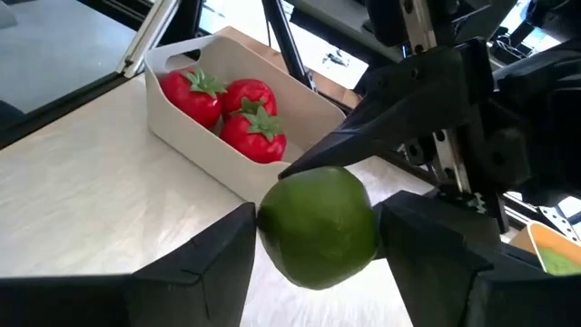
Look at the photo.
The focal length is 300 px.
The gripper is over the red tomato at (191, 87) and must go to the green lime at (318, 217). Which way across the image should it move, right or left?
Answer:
right
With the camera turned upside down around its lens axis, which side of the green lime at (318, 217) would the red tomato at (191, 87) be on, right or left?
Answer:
right
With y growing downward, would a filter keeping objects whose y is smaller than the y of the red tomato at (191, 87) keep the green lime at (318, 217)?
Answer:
no
